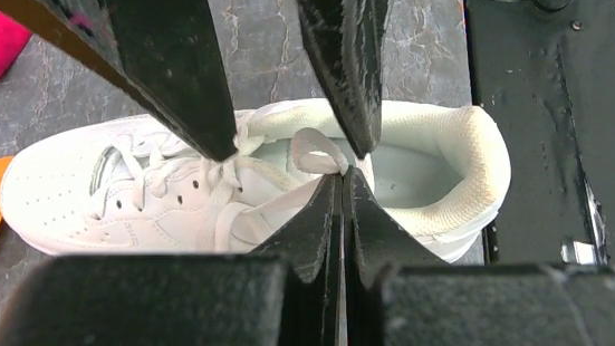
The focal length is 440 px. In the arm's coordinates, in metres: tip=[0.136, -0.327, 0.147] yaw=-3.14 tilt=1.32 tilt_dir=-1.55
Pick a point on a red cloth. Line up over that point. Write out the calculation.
Red cloth: pixel (6, 38)
Where the gripper would land: (344, 178)
Error right in the picture ≈ -0.270 m
Error up in the picture ≈ 0.154 m
Picture right, in the arm's axes = (cos(yaw), sin(yaw)) = (cos(-3.14), sin(-3.14)) = (-1.000, -0.002)
Picture up, in the arm's axes = (-sin(yaw), cos(yaw)) = (0.002, -1.000)
Move = error right × picture right + error up × picture up = -0.270 × (-1.000, -0.002) + 0.154 × (0.002, -1.000) = (0.270, -0.153) m
Goal = tip + move = (0.136, -0.327) + (0.270, -0.153) = (0.406, -0.480) m
Length of the move = √(0.270² + (-0.153)²) = 0.310 m
Lined up before moving (within 0.02 m)? 0.310 ≥ 0.02, so no
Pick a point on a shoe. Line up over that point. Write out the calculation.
Shoe: pixel (115, 186)
Where the gripper would land: (344, 178)
Error right in the picture ≈ -0.117 m
Error up in the picture ≈ 0.016 m
Picture right, in the arm's axes = (cos(yaw), sin(yaw)) = (cos(-3.14), sin(-3.14)) = (-1.000, -0.002)
Picture up, in the arm's axes = (-sin(yaw), cos(yaw)) = (0.002, -1.000)
Move = error right × picture right + error up × picture up = -0.117 × (-1.000, -0.002) + 0.016 × (0.002, -1.000) = (0.117, -0.016) m
Goal = tip + move = (0.136, -0.327) + (0.117, -0.016) = (0.253, -0.343) m
Length of the move = √(0.117² + (-0.016)²) = 0.118 m
Lined up before moving (within 0.02 m)? 0.118 ≥ 0.02, so no
